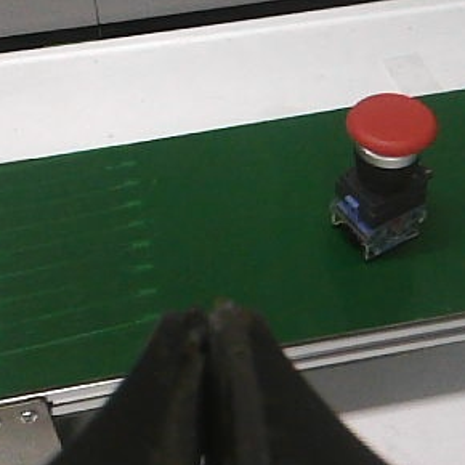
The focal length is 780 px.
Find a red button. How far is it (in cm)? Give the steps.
Position in the image: (388, 122)
Edges: (347, 125), (436, 125)
Size in the image = 436 - 347 = 89 px
Physical size: about 3.8 cm
Depth = focal length * physical size / size in the image = 780 * 3.8 / 89 = 33.3 cm
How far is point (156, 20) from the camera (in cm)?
63.2
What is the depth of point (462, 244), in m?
0.383
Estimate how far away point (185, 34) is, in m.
0.633
